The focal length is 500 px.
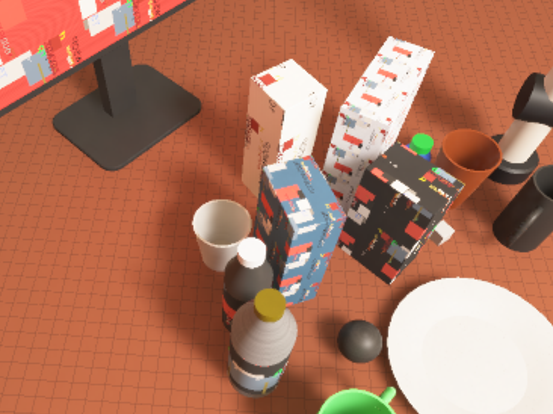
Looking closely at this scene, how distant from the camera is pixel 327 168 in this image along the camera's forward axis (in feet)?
2.344

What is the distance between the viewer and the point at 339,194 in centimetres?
73.9

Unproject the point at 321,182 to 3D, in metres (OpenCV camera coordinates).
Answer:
(0.047, -0.026, 0.572)

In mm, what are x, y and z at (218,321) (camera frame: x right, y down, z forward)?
(-78, 153, 661)

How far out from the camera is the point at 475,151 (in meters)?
0.800

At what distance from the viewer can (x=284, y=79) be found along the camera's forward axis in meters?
0.657

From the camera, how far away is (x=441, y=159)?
76.0cm

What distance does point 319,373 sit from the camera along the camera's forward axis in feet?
2.081

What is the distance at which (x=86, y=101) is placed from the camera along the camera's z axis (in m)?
0.869

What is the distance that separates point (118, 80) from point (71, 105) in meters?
0.113

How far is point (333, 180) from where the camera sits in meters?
0.725

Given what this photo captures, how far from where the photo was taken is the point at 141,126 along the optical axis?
847mm

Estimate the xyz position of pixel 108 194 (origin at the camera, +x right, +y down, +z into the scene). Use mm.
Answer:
(-263, -20, 767)
